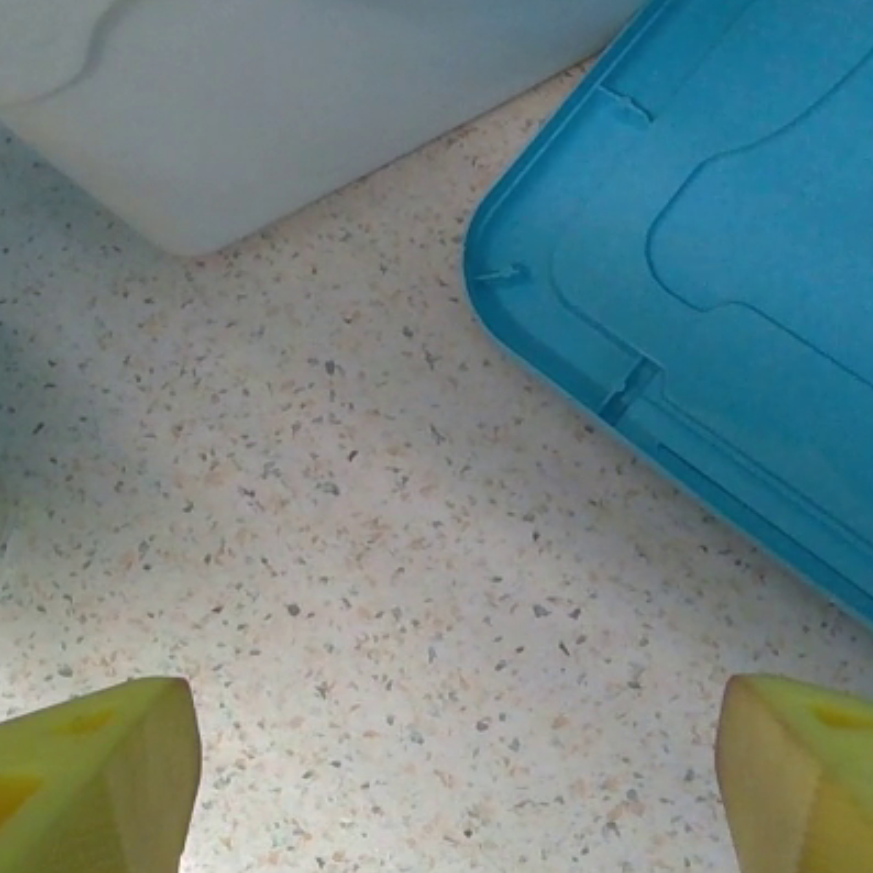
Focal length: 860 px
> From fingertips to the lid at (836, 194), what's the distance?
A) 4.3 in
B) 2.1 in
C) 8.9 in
C) 8.9 in
